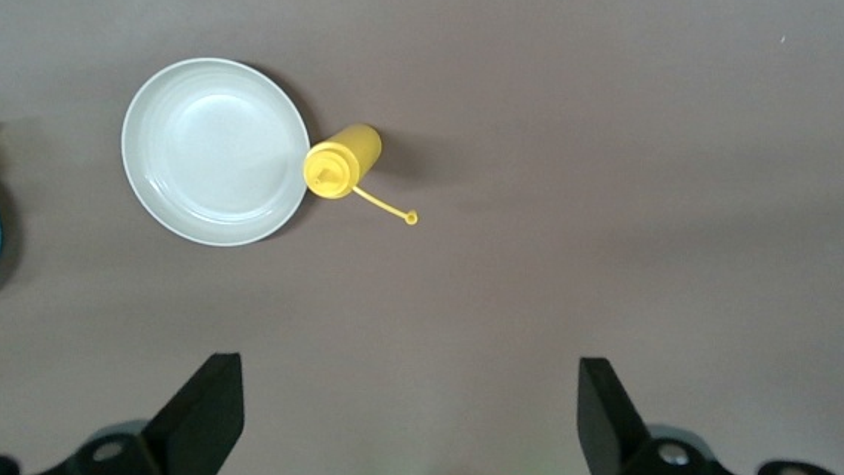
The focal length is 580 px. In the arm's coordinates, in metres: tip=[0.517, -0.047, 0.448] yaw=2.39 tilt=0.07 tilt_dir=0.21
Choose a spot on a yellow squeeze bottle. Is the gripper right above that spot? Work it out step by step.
Yellow squeeze bottle: at (338, 162)
Where the gripper would land: (454, 146)
Gap right in the image ~ -0.088 m
Gap up in the image ~ 0.009 m, ignoring height (the point only appears below the landing spot because of the viewpoint)
Image right, in the arm's axes = (cos(yaw), sin(yaw)) = (cos(2.39), sin(2.39)) = (-0.731, 0.683)
Image up, in the arm's axes = (-sin(yaw), cos(yaw)) = (-0.683, -0.731)
Move = gap right * image right + gap up * image up = -0.088 * (-0.731, 0.683) + 0.009 * (-0.683, -0.731) = (0.058, -0.067) m
New position = tip + move = (0.517, -0.047) + (0.058, -0.067) = (0.575, -0.114) m
Length of the move = sqrt(0.058**2 + (-0.067)**2) = 0.089 m
Lined up (within 0.02 m)? 0.089 >= 0.02, so no
